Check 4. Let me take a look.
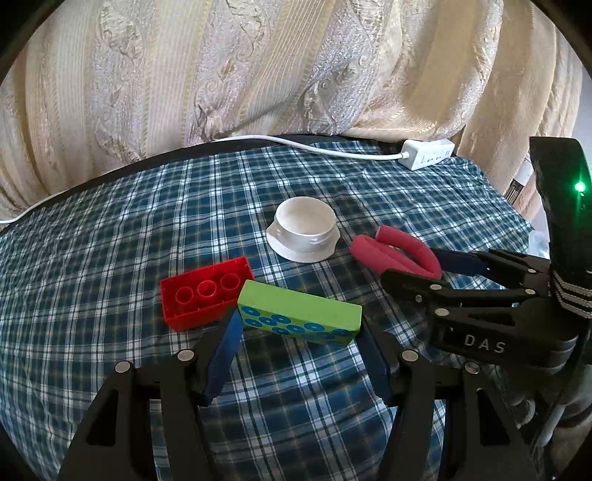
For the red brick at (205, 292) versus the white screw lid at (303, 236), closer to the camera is the red brick.
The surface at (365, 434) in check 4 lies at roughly 9.7 cm from the camera.
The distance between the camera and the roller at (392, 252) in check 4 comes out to 17.1 cm.
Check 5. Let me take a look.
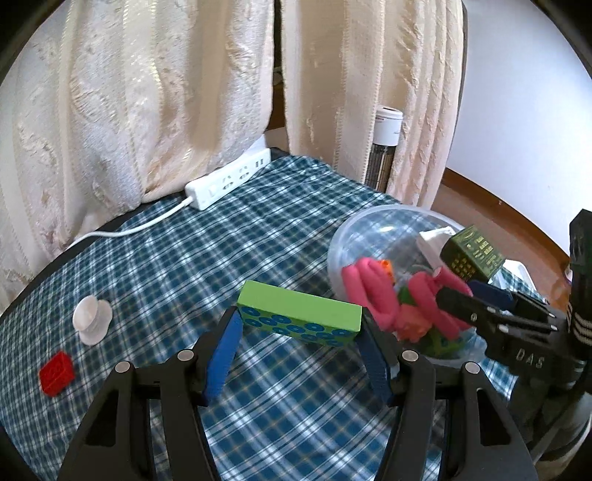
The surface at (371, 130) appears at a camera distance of 46.1 cm.
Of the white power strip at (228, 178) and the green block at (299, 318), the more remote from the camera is the white power strip.
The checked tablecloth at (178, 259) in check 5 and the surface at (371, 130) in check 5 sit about 48.1 cm from each other.
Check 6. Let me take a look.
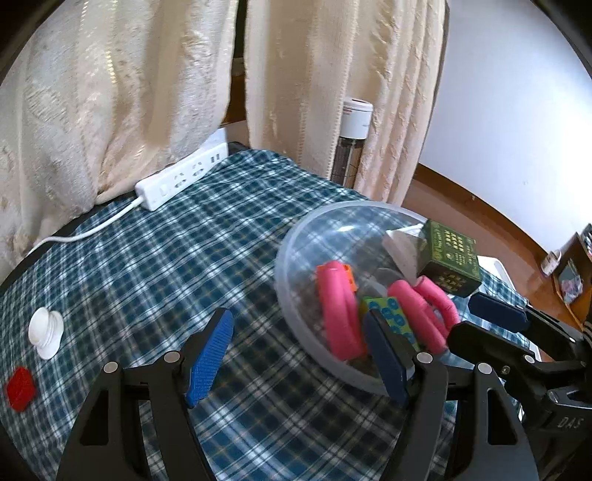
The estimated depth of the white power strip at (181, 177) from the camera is 31.9 cm.
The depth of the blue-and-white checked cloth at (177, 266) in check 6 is 22.5 cm.
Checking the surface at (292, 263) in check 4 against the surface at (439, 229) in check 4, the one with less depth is the surface at (292, 263) in check 4.
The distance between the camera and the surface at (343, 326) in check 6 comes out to 14.2 cm.
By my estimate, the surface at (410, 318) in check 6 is 15.4 cm from the camera.
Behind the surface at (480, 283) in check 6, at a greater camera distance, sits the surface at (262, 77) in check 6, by 22.4 cm.
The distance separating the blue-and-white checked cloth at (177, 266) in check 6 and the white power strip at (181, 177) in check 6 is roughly 17.3 cm.
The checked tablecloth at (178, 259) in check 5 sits 26.9 cm from the camera.
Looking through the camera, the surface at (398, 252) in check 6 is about 22.7 cm away.
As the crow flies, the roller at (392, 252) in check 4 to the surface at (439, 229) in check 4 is 11.2 cm.
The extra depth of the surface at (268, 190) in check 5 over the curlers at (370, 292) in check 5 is 19.4 cm.
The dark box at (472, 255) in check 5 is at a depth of 18.8 cm.
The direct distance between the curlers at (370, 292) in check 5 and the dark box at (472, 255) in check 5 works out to 12.7 cm.
